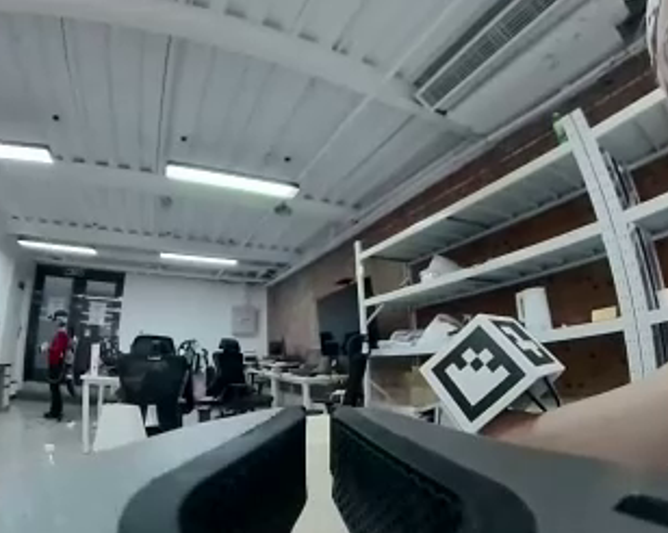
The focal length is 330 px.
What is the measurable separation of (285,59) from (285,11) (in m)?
0.303

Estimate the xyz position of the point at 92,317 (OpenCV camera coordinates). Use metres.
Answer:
(-3.994, 0.893, 4.647)

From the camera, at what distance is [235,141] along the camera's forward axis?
9.542 feet

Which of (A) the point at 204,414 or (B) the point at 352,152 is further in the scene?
(A) the point at 204,414

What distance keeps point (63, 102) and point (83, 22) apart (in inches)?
35.19

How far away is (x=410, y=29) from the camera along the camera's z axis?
1850 millimetres

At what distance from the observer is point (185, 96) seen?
225.6 cm

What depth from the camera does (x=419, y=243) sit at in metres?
2.721

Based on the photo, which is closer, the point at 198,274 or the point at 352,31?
the point at 352,31

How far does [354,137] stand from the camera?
2996mm

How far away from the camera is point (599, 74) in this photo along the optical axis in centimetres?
162.0

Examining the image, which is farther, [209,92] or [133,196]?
[133,196]

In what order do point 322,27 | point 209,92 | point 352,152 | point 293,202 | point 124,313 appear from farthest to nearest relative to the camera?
1. point 124,313
2. point 293,202
3. point 352,152
4. point 209,92
5. point 322,27

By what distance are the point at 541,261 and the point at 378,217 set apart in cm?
233.2

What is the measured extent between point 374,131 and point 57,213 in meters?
4.594

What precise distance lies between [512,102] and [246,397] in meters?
4.086

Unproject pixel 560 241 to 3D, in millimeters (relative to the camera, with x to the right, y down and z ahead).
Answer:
(1153, -116, 1494)

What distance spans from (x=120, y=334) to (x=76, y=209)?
212.9 cm

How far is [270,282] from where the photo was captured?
6.216 m

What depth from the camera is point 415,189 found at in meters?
3.363

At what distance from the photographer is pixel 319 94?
7.904ft

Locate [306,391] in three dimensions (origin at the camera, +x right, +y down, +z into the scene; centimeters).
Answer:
(-30.1, 143.5, 363.7)

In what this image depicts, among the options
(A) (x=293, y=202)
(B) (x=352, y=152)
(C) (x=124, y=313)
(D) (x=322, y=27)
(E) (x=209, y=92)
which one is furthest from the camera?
(C) (x=124, y=313)
